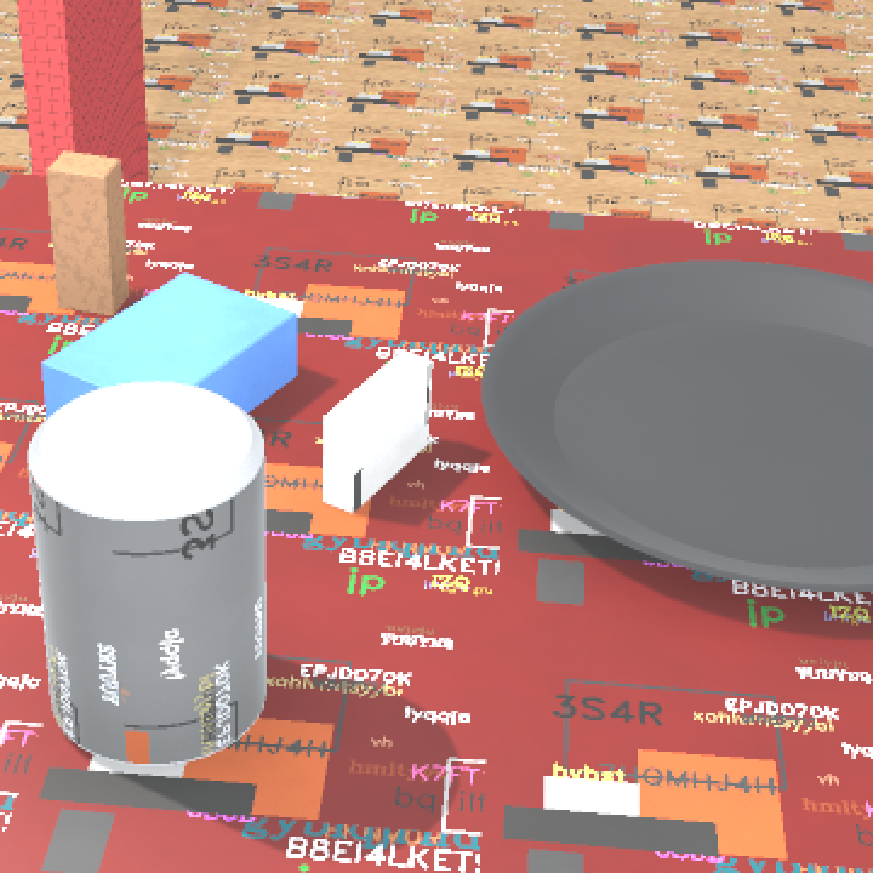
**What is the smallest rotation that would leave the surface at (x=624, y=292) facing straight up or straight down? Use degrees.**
28°.

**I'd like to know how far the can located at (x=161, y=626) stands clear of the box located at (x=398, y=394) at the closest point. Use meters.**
0.090m.

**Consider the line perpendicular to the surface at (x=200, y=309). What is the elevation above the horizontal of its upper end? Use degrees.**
90°.

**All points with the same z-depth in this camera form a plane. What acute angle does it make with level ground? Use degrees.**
56°.

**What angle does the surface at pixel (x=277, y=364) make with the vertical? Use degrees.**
0°.

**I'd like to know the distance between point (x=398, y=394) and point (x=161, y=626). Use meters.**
0.191m.

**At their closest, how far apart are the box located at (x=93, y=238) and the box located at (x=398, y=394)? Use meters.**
0.160m.

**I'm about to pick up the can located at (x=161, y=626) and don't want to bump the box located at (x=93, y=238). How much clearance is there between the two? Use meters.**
0.225m.

